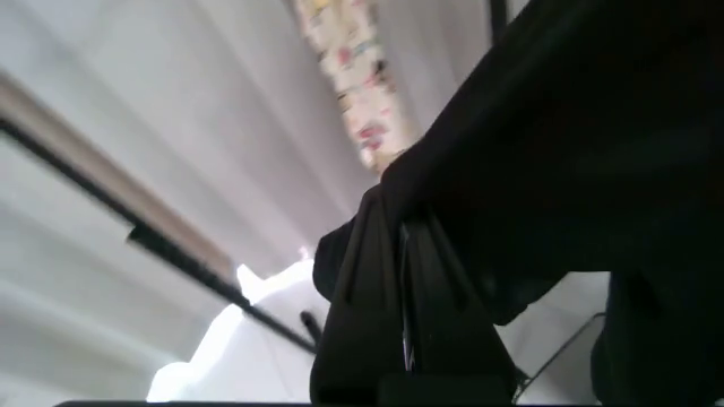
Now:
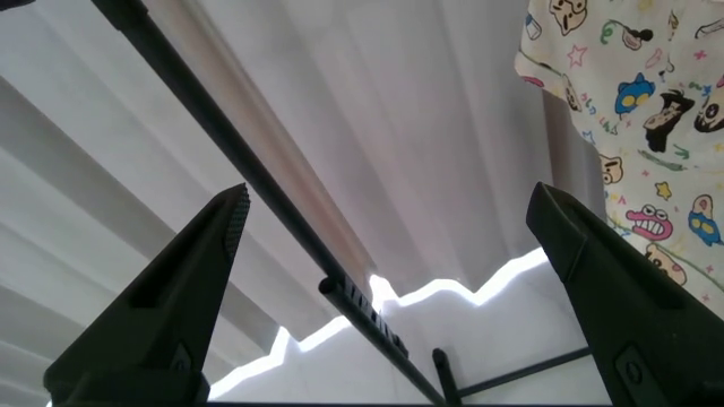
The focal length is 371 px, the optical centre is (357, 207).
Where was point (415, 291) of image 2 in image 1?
[277, 274]
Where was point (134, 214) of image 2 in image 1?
out of view
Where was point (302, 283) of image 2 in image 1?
[158, 291]
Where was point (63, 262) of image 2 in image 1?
out of view
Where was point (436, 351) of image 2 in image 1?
[302, 313]
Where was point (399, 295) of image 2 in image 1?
[263, 279]
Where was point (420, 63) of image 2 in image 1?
[207, 56]
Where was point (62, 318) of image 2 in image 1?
out of view
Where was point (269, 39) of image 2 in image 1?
[42, 46]
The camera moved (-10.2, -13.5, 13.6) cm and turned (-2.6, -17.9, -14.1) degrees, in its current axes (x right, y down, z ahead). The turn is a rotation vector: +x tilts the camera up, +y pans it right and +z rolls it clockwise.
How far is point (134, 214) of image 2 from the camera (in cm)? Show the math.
Match in image 1: out of view, so can't triangulate
Depth by eye ≈ 83.9 cm
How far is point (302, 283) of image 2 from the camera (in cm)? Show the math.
Match in image 1: (158, 291)
Lens distortion: small
Without the rotation = (158, 291) rotated by (2.6, 17.9, 14.1) degrees = (279, 234)
Disparity in y = 234 − 283 = -49 px
Pixels from centre = 234 − 207 = 27 px
Depth = (focal length × move down − pixels from centre × move ahead) ÷ disparity = (371 × (-13.5) − 27 × 13.6) ÷ (-49) = (-5008.5 − 367.2) ÷ (-49) = -5375.7 ÷ (-49) = 109.7 cm
